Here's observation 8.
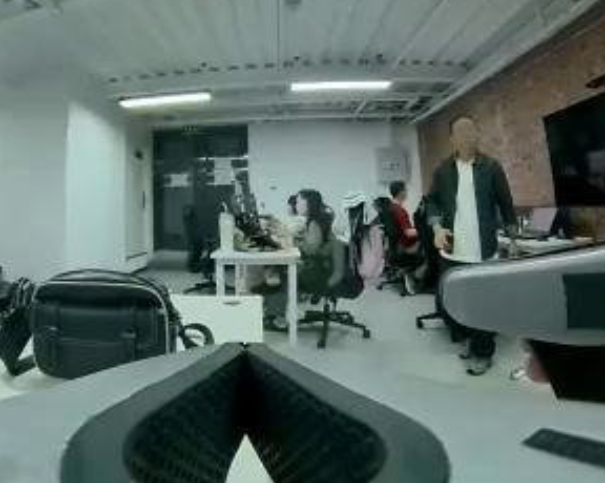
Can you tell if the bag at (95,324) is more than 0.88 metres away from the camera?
no

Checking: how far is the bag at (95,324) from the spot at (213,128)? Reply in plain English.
Straight-line distance, the bag at (95,324) to the spot at (213,128): 4.87 metres.

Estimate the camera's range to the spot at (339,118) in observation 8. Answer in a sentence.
The estimated depth of the spot at (339,118) in observation 8 from the camera is 4.85 metres.

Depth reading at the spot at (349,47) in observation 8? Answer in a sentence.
Relative to the camera, the spot at (349,47) in observation 8 sits at a depth of 3.20 metres.

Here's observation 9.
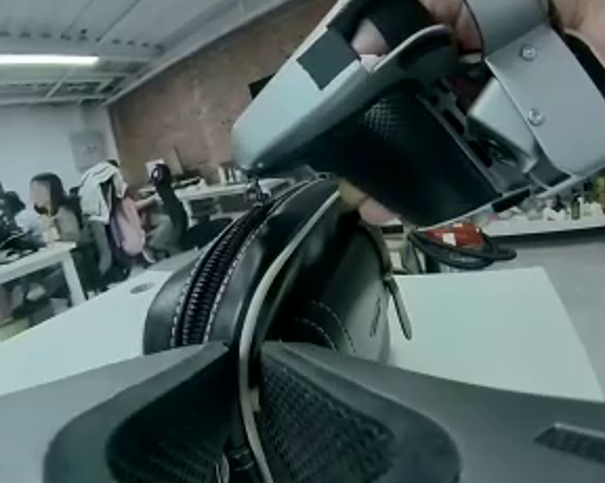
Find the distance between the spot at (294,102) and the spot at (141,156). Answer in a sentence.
The spot at (294,102) and the spot at (141,156) sit about 5.05 metres from each other.

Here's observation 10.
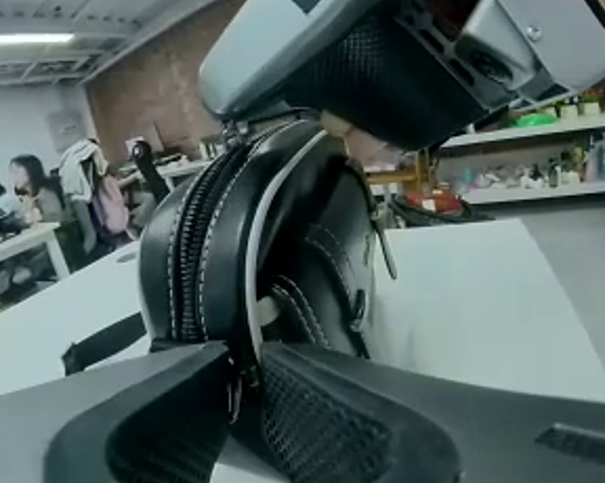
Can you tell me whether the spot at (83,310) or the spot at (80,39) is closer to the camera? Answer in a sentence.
Checking the spot at (83,310) against the spot at (80,39), the one with less depth is the spot at (83,310).

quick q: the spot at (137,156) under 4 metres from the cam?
yes

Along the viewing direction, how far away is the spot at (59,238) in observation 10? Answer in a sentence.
The range from the camera to the spot at (59,238) in observation 10 is 1.61 metres.

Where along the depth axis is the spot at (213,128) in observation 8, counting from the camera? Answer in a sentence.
The estimated depth of the spot at (213,128) in observation 8 from the camera is 4.76 metres.

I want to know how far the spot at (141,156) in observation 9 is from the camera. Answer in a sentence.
The spot at (141,156) in observation 9 appears at a camera distance of 4.35 metres.

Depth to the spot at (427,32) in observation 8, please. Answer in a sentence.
In camera coordinates, the spot at (427,32) in observation 8 has a depth of 2.91 metres.

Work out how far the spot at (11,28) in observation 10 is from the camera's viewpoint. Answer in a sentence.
The spot at (11,28) in observation 10 is at a depth of 1.92 metres.

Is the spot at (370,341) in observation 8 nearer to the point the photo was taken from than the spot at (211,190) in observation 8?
yes

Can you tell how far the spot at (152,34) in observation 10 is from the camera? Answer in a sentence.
Looking through the camera, the spot at (152,34) in observation 10 is about 3.12 metres away.

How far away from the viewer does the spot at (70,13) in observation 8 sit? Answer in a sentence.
Measured from the camera, the spot at (70,13) in observation 8 is 1.87 metres away.

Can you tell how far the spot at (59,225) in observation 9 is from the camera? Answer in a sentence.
Measured from the camera, the spot at (59,225) in observation 9 is 1.63 metres away.

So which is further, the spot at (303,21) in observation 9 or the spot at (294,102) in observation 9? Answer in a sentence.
Checking the spot at (303,21) in observation 9 against the spot at (294,102) in observation 9, the farther from the camera turns out to be the spot at (303,21) in observation 9.

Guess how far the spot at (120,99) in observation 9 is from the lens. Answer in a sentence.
The spot at (120,99) in observation 9 lies at roughly 4.20 metres from the camera.

